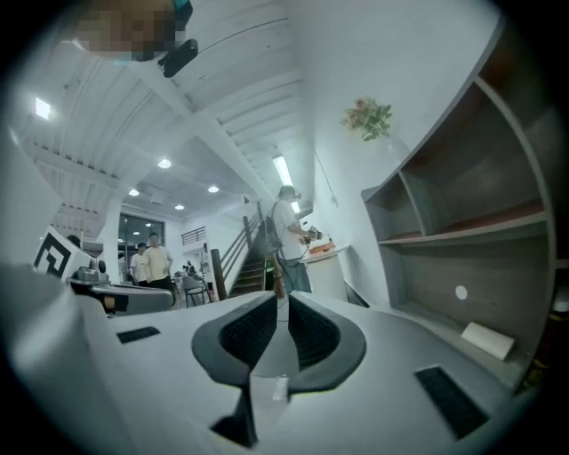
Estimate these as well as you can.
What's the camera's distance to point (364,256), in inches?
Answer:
44.5
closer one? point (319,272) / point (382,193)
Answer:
point (382,193)
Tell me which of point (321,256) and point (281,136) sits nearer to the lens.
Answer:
point (321,256)
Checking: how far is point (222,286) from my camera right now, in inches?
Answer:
115.0
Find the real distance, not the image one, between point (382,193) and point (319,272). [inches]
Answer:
33.9
